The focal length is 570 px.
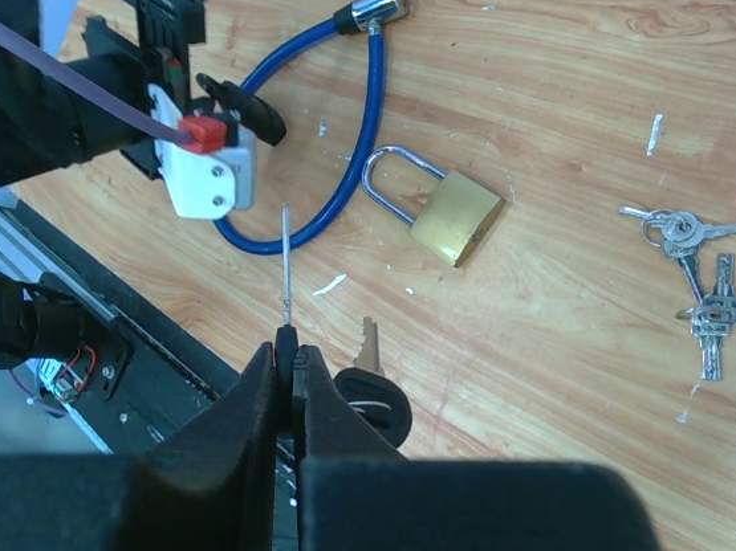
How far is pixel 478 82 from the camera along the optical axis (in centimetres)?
43.1

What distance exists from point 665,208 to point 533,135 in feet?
0.317

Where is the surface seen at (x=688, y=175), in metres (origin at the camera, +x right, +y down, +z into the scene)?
(0.189, -0.059, 0.356)

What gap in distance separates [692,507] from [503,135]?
25.8 centimetres

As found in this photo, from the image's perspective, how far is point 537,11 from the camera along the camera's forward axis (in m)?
0.416

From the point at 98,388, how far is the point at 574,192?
19.81 inches

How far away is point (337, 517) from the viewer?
3.2 cm

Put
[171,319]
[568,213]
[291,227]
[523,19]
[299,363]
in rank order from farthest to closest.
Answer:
[171,319], [291,227], [523,19], [568,213], [299,363]

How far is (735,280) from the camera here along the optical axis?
0.338 m

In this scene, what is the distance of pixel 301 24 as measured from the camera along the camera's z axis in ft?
1.719

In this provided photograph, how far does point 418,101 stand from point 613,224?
0.573ft

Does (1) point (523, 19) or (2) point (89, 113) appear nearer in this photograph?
(2) point (89, 113)

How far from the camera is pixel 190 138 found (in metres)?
0.290

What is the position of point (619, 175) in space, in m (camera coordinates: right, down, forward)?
(0.157, -0.063, 0.375)

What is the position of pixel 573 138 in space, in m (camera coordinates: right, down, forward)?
(0.135, -0.091, 0.392)

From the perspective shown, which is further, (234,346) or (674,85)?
(234,346)

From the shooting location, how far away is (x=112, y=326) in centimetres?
59.5

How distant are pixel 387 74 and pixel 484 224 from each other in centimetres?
15.9

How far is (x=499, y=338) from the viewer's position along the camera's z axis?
1.303 feet

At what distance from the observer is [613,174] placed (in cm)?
37.7

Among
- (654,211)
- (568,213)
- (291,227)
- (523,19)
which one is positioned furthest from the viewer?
(291,227)

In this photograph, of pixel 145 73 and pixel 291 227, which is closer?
pixel 145 73

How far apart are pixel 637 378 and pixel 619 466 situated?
0.177ft
